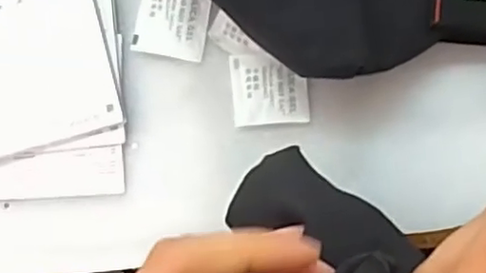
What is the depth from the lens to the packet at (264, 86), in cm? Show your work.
Edge pixels: (231, 91), (308, 91)
True size parallel to the image plane ≈ 4.4 cm
Size in pixels = 308 - 231 = 77 px
Focal length ≈ 640 px
Depth = focal length × true size / size in pixels = 640 × 4.4 / 77 = 36.6 cm
